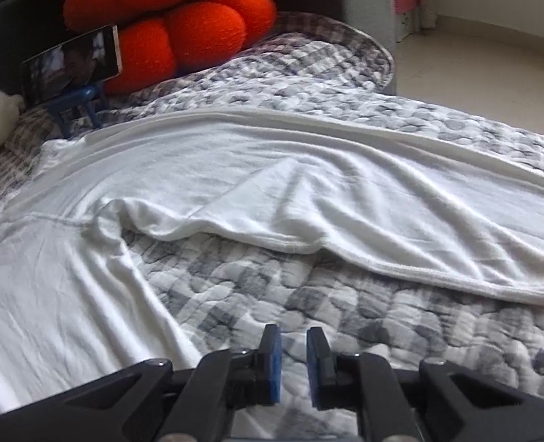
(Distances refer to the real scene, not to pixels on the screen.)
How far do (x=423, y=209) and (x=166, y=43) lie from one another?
42.8 centimetres

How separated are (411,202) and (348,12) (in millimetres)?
463

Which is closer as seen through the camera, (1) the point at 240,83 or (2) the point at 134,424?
(2) the point at 134,424

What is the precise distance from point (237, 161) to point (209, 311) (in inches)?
5.45

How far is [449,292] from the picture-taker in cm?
17.9

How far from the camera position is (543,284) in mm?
164

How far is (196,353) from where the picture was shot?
7.15 inches

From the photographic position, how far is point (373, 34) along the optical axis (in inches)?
24.47

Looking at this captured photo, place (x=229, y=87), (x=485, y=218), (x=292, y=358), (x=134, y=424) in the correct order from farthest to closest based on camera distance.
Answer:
(x=229, y=87) → (x=485, y=218) → (x=292, y=358) → (x=134, y=424)

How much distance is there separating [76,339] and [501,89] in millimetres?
1489

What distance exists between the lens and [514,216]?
20.5 cm

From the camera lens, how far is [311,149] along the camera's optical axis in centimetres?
29.1

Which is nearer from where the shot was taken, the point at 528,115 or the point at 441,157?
the point at 441,157

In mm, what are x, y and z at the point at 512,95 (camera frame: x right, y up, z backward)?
(864, 472, -1134)

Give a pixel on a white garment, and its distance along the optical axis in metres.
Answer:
(287, 189), 0.262 metres

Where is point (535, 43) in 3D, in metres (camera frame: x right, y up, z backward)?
(1.286, 0.908, -1.413)

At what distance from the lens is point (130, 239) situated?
25.8 cm

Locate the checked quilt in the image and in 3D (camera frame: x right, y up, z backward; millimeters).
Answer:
(441, 312), at (84, -45, -171)

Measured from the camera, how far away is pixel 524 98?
43.83 inches
